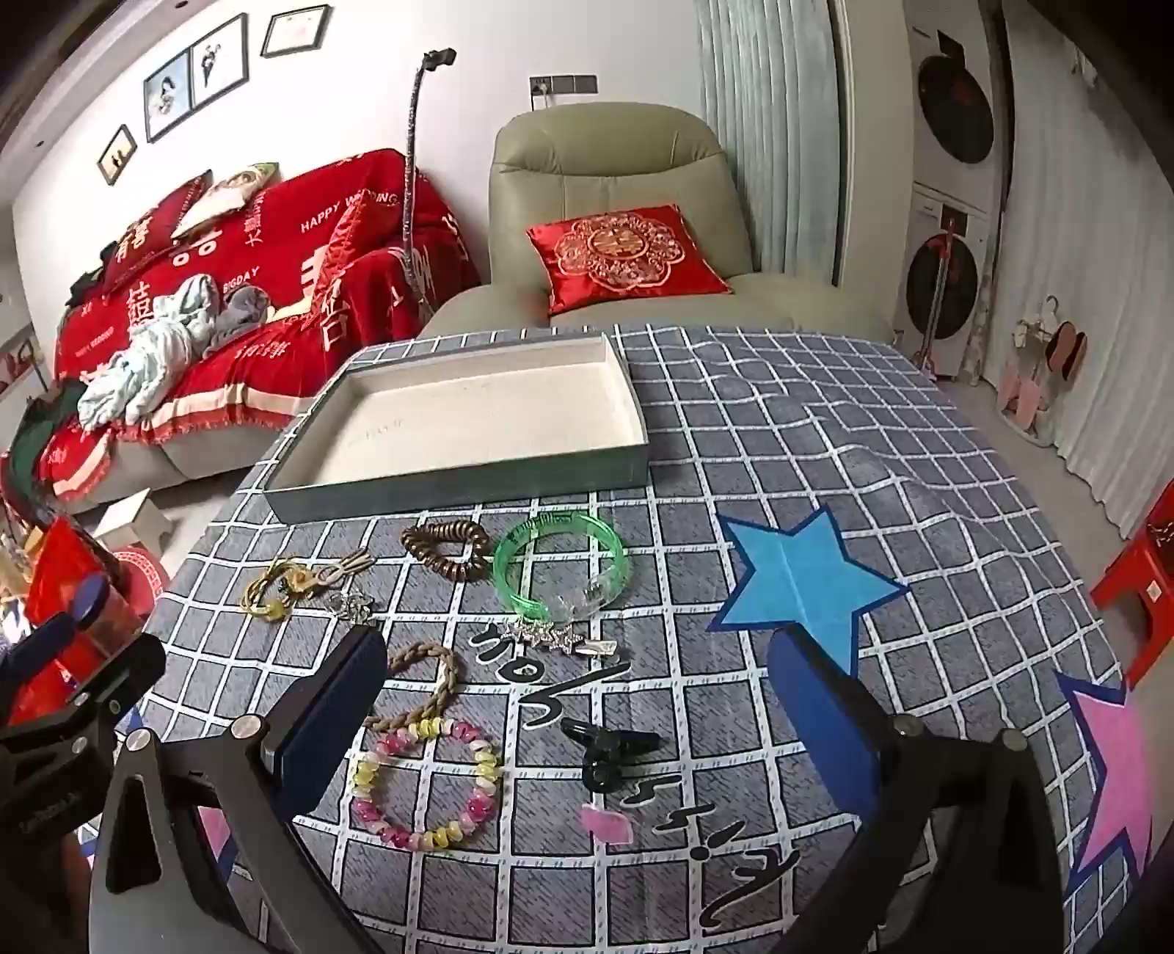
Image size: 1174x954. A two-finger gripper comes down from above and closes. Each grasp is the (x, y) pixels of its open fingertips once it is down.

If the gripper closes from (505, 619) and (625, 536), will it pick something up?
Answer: Yes

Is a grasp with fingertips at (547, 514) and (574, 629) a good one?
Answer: No

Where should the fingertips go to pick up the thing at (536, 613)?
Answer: [[491, 600], [621, 534]]

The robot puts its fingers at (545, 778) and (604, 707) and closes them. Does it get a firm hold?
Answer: Yes

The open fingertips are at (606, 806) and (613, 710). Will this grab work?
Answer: Yes

